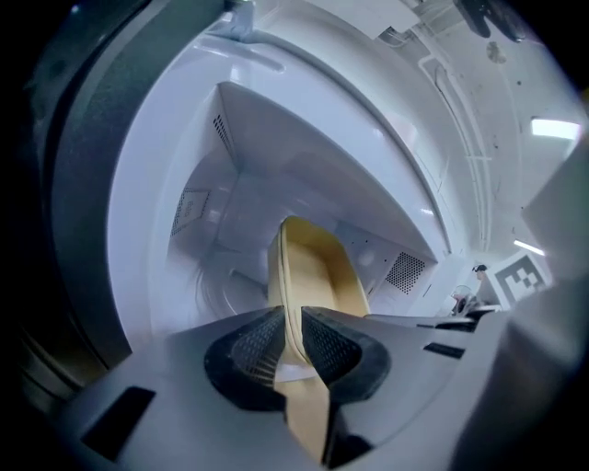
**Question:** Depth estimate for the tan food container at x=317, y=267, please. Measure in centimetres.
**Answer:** It's roughly 18.6 centimetres from the lens.

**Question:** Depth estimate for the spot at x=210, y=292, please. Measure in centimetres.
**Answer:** It's roughly 16.8 centimetres from the lens.

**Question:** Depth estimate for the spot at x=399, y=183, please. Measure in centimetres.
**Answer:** It's roughly 7.3 centimetres from the lens.

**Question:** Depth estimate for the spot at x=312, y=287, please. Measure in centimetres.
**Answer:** It's roughly 16.1 centimetres from the lens.

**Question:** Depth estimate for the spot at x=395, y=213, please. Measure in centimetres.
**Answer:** It's roughly 9.3 centimetres from the lens.

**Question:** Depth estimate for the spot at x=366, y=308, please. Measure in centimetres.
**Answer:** It's roughly 15.0 centimetres from the lens.

